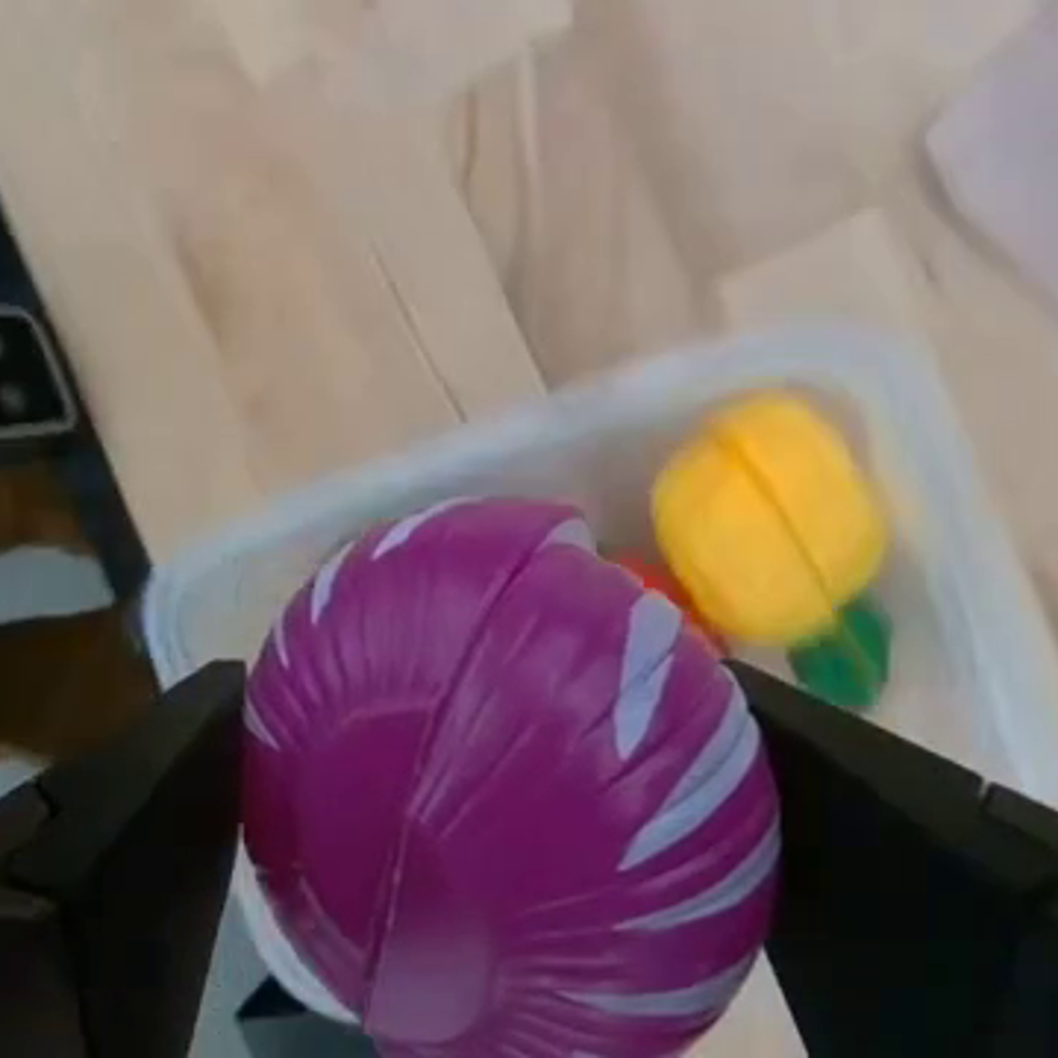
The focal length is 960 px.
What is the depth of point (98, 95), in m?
0.307
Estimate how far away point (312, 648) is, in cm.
8.8
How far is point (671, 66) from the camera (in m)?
0.243
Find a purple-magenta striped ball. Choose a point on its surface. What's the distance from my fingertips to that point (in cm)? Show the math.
Where the fingertips would meet: pixel (495, 699), depth ≈ 10.9 cm
Purple-magenta striped ball: pixel (515, 812), depth ≈ 7.8 cm
Forward = object depth - fingertip depth = 7.8 - 10.9 = -3.1 cm
Right of the fingertips ≈ -0.1 cm
Down from the fingertips ≈ 0.4 cm
Distance = √(forward² + right² + down²) = √((-3.1)² + (-0.1)² + 0.4²) = 3.1 cm
